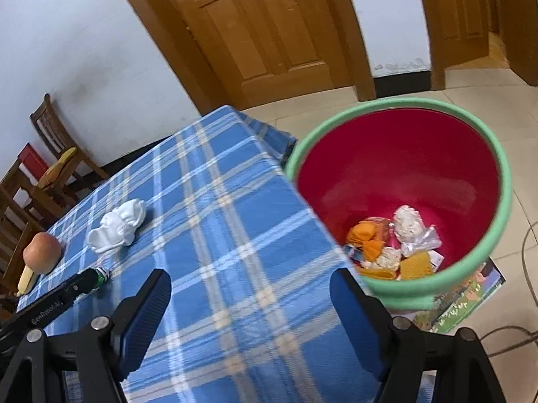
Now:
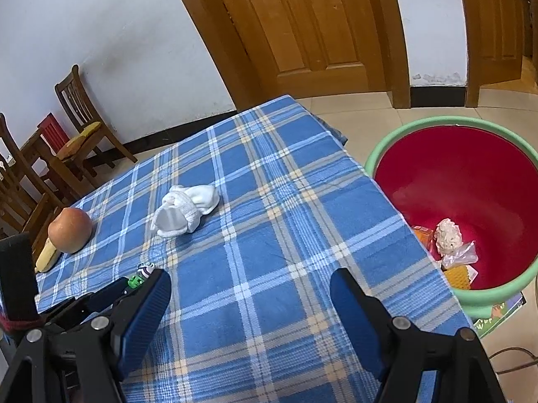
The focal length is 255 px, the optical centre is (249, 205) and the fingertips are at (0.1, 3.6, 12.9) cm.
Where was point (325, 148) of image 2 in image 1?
[245, 153]
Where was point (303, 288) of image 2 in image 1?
[211, 287]
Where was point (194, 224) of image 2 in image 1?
[130, 238]
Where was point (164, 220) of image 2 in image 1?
[97, 238]
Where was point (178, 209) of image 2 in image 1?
[110, 228]
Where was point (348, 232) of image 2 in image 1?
[254, 232]
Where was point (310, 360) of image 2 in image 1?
[214, 354]
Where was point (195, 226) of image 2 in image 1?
[132, 240]
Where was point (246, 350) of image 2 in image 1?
[165, 344]
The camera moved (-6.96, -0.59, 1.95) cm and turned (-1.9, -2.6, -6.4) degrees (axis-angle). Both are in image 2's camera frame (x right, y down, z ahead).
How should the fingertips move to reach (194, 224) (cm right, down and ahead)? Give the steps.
Match in image 1: (130, 238)
Lens distortion: too large to triangulate
Estimated depth: about 25.5 cm
Right of the camera = (x - centre x) * depth / focal length = (194 - 249) * 25.5 / 255 = -5.5 cm
Down from the camera = (y - centre y) * depth / focal length = (224 - 205) * 25.5 / 255 = 1.9 cm
Offset = (right, down, depth) - fingertips = (-5.5, 1.9, 25.5) - (0.1, 3.6, 12.9) = (-5.6, -1.7, 12.6) cm
Between the fingers? no
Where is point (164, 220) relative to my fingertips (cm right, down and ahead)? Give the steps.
Match in image 1: (97, 238)
Lens distortion: too large to triangulate
Estimated depth: about 23.8 cm
Right of the camera: about -8.2 cm
Down from the camera: about 1.4 cm
Offset = (right, down, depth) - fingertips = (-8.2, 1.4, 23.8) - (0.1, 3.6, 12.9) = (-8.3, -2.2, 10.9) cm
Between the fingers? no
